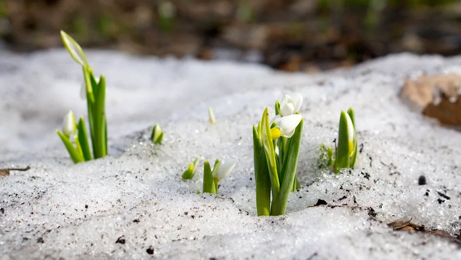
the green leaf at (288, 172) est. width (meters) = 0.009
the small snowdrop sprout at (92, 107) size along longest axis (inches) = 3.6
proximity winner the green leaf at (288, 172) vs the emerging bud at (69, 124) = green leaf
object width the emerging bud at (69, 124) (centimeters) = 1.0
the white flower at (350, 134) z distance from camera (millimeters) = 423
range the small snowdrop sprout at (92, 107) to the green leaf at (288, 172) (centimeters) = 17.3
